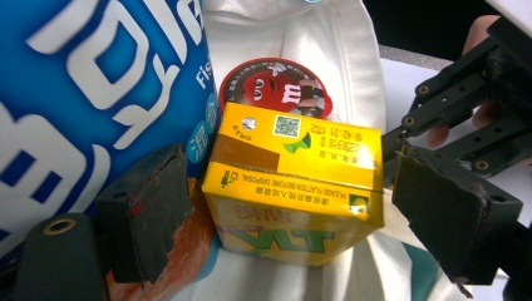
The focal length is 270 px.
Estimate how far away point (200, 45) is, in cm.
10.2
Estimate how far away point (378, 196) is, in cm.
9.0
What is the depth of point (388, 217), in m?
0.141
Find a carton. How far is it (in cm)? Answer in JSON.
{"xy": [292, 184], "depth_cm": 9.4}
